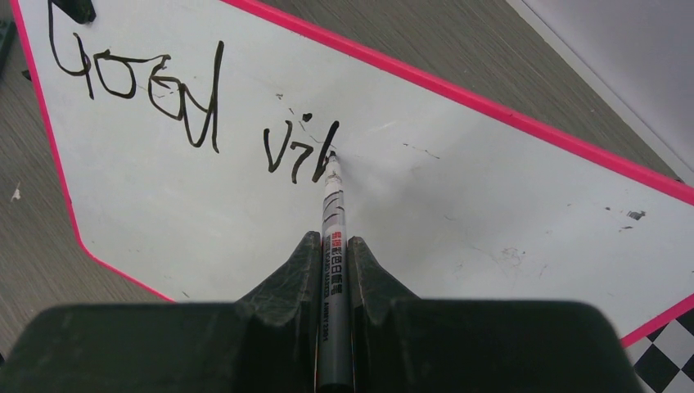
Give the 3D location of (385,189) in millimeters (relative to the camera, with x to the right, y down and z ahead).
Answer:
(23, -6, 196)

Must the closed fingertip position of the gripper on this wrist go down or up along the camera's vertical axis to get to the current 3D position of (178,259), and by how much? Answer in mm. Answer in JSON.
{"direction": "down", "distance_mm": 33}

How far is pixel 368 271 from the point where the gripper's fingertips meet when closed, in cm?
4.9

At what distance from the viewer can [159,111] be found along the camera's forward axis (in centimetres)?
22.3

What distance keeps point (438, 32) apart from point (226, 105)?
1.093ft

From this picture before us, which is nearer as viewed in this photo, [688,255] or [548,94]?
[688,255]

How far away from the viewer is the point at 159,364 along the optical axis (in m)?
0.031

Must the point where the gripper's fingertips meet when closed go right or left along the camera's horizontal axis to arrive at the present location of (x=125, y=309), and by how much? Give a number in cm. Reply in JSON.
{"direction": "left", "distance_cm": 1.8}

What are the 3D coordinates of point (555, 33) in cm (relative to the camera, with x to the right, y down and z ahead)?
(26.5, -20.9, 43.7)

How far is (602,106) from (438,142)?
376 millimetres

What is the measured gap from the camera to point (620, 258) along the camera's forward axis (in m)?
0.171

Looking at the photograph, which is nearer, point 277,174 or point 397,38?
point 277,174

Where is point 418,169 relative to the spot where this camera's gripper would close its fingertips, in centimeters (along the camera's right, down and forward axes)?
(4.2, -3.5, 3.3)

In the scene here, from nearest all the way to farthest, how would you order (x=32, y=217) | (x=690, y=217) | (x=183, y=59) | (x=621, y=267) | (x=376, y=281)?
(x=376, y=281) < (x=690, y=217) < (x=621, y=267) < (x=183, y=59) < (x=32, y=217)

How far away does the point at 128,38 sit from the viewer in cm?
20.2

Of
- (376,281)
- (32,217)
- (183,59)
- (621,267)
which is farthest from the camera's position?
(32,217)

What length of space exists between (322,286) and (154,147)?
0.631ft

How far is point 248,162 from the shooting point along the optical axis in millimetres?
221

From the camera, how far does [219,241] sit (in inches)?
10.73

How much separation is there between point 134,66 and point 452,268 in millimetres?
226

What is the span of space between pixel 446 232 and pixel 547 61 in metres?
0.357

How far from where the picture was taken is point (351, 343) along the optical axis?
0.089 meters

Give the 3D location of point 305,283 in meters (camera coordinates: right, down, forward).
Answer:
(-0.010, 0.021, 0.092)

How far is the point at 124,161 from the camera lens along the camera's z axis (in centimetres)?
26.2

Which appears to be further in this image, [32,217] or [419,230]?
[32,217]

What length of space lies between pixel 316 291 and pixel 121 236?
0.289 metres

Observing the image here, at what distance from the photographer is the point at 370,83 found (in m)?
0.167
